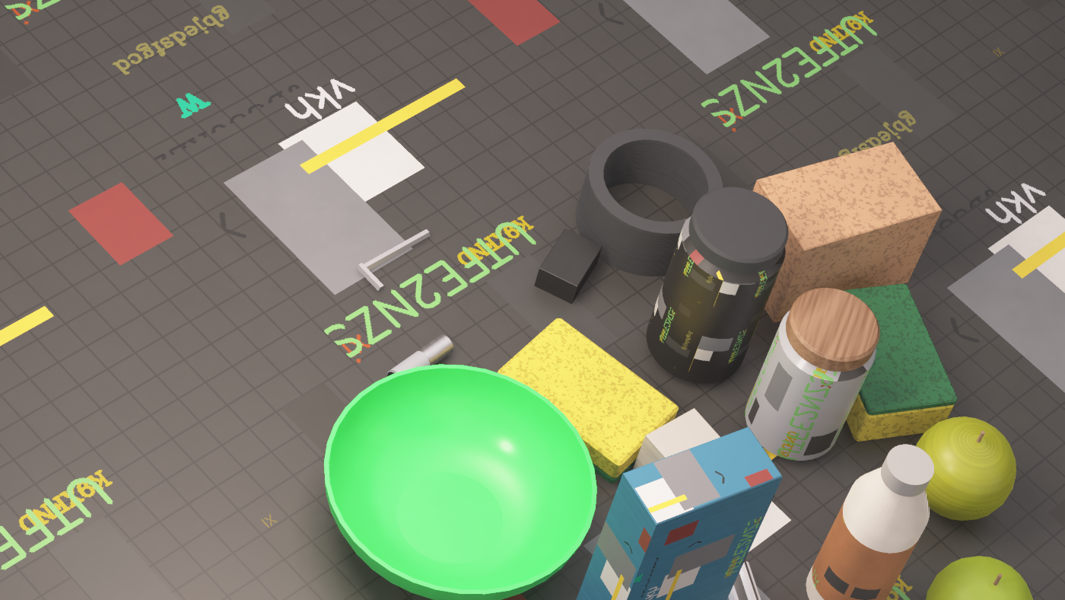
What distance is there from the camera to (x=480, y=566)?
1.638 metres

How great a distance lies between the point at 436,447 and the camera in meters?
1.685

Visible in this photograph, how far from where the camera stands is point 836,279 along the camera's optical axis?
1.805 m

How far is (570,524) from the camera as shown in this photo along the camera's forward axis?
164.3cm

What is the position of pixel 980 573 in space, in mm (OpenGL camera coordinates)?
(285, -174, -1634)

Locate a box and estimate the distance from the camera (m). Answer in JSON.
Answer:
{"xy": [849, 224], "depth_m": 1.772}

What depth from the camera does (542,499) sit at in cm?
166.9

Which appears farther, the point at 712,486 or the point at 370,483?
the point at 370,483

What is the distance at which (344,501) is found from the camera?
1.630 meters

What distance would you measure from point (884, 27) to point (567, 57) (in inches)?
10.47

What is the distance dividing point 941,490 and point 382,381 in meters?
0.377

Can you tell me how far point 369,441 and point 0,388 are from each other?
24.1 cm

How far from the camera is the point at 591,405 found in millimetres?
1709

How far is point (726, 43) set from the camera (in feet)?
6.494

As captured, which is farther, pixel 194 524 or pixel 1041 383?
pixel 1041 383

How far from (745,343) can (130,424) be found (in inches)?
16.35

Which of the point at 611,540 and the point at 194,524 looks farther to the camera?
the point at 194,524

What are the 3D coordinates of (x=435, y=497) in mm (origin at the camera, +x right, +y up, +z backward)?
(-63, -128, -1665)
